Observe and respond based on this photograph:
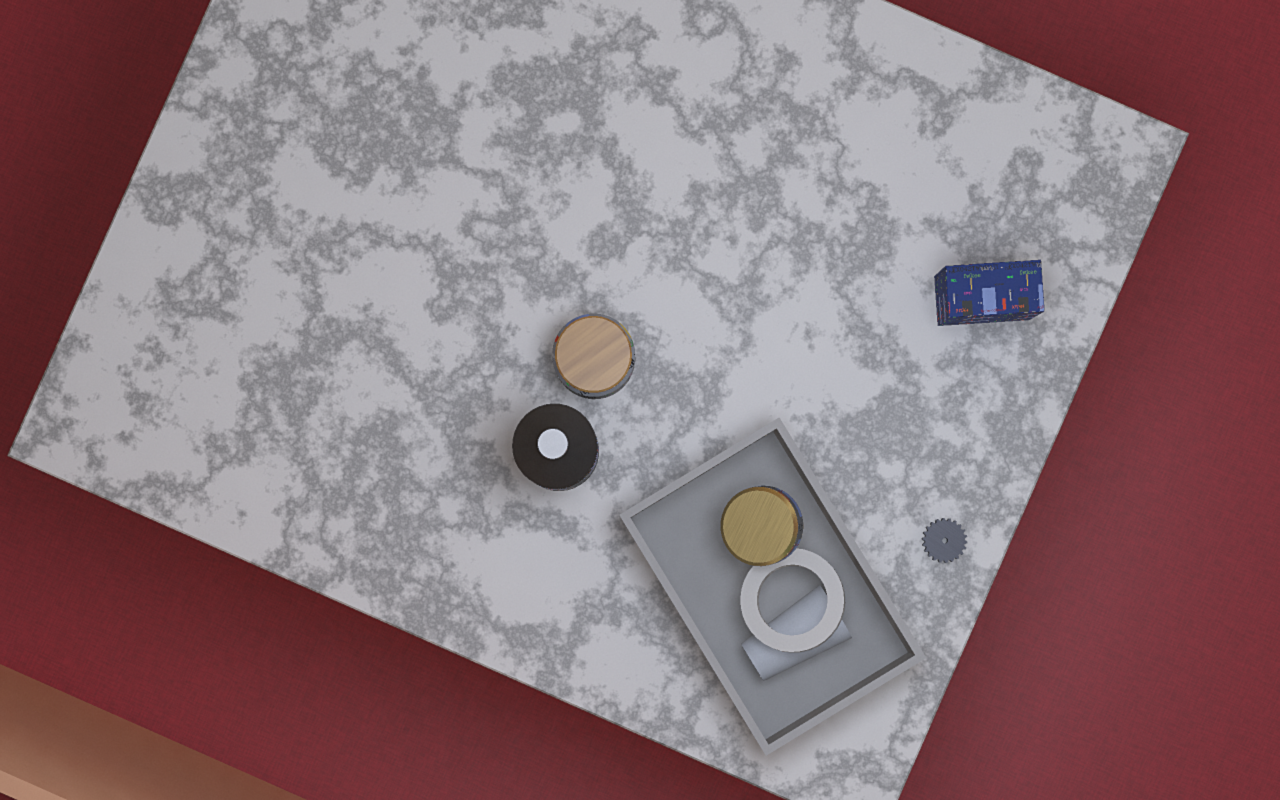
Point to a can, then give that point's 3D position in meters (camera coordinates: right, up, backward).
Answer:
(761,525), at (0.129, -0.134, -4.218)

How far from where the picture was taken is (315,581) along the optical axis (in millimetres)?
4337

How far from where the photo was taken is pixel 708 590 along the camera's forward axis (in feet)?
14.22

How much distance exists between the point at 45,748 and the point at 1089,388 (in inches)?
57.72

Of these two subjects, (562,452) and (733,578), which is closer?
(562,452)

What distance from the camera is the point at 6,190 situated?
5045mm

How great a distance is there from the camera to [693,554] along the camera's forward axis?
14.222 feet

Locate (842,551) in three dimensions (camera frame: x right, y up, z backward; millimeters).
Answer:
(222, -166, -4335)

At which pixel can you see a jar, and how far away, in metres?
(593, 356), 4.241 metres

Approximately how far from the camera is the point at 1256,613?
5.03 m

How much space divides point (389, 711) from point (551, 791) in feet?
0.75

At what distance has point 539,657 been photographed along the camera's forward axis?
4334mm

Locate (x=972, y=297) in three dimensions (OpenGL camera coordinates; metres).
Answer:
(0.351, 0.108, -4.185)

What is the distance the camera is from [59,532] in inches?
198.00

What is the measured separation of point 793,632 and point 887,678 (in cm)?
12.2

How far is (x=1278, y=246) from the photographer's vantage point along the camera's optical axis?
16.543 ft

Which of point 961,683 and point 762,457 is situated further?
point 961,683

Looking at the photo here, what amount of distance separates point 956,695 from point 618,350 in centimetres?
98.5

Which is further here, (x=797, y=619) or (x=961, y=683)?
(x=961, y=683)
